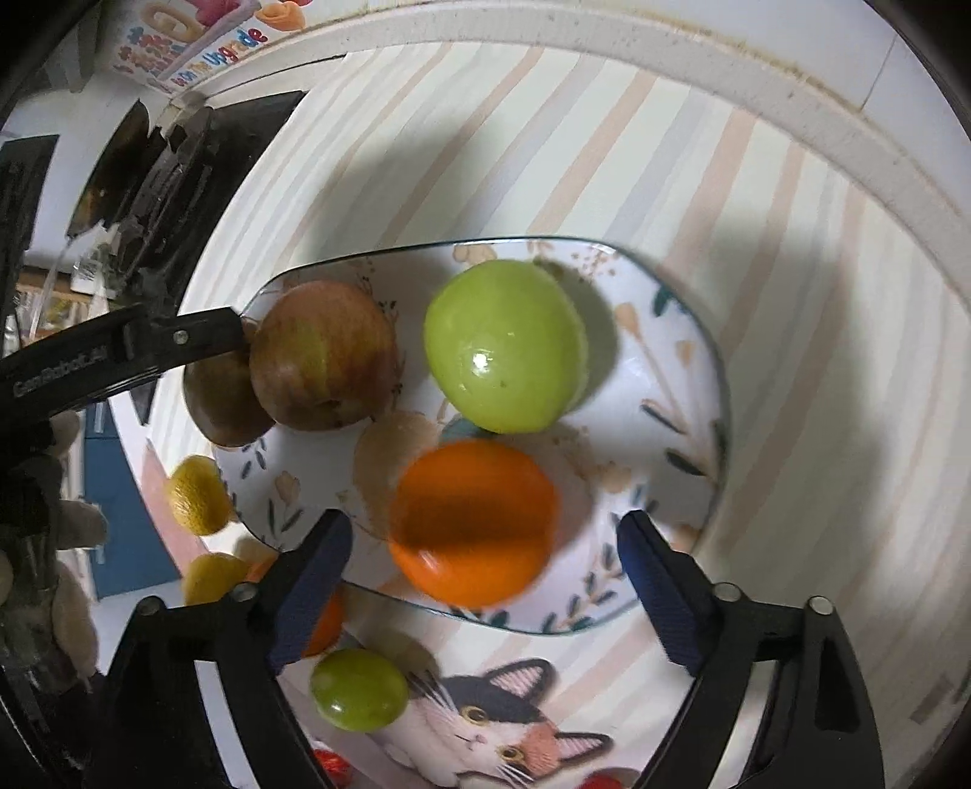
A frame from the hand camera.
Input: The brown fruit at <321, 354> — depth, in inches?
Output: 5.0 in or so.
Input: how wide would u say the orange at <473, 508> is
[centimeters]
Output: 5.7 cm, roughly.
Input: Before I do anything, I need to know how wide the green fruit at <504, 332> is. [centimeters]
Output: It measures about 5.1 cm.
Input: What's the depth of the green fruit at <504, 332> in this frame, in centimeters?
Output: I'd say 11.0 cm.
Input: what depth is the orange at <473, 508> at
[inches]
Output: It's about 4.5 in away.
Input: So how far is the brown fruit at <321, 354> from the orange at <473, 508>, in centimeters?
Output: My estimate is 7.7 cm.
